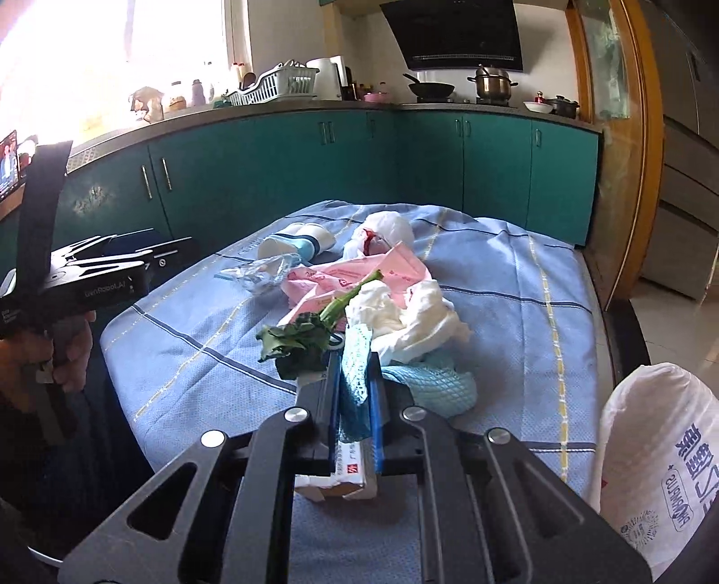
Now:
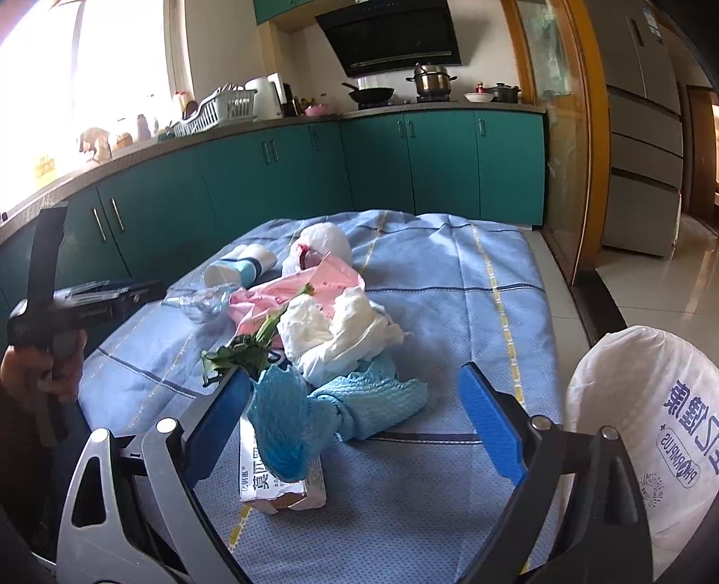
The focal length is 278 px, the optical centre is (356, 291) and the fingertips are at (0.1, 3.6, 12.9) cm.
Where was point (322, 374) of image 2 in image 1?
[388, 363]
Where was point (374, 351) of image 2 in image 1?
[441, 347]
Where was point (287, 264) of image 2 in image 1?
[350, 247]
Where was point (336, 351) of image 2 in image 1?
[407, 341]
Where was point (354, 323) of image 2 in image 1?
[428, 316]
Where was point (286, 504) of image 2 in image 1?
[340, 493]
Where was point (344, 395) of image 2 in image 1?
[409, 386]
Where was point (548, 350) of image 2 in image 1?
[591, 372]
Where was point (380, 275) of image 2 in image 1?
[440, 272]
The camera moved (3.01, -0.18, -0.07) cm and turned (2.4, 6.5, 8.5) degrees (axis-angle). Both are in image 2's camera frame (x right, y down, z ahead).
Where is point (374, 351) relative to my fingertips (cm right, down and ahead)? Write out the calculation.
Same point in image 1: (441, 347)
Lens distortion: too large to triangulate
Depth ~ 17.4 cm
Right of the camera = (x - centre x) * depth / focal length = (374 - 356) * 17.4 / 278 = 1.1 cm
Down from the camera = (y - centre y) * depth / focal length = (351 - 291) * 17.4 / 278 = 3.8 cm
Offset = (right, down, depth) - fingertips = (1.1, 3.8, 17.4) - (0.1, 3.6, 12.9) = (1.0, 0.2, 4.5) cm
Between the fingers? no
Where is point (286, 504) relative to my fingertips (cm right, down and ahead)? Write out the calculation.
Same point in image 1: (340, 493)
Lens distortion: too large to triangulate
Depth ~ 11.0 cm
Right of the camera ~ -3.7 cm
Down from the camera ~ 11.2 cm
Offset = (right, down, depth) - fingertips = (-3.7, 11.2, 11.0) - (0.1, 3.6, 12.9) = (-3.8, 7.6, -1.9) cm
Between the fingers? no
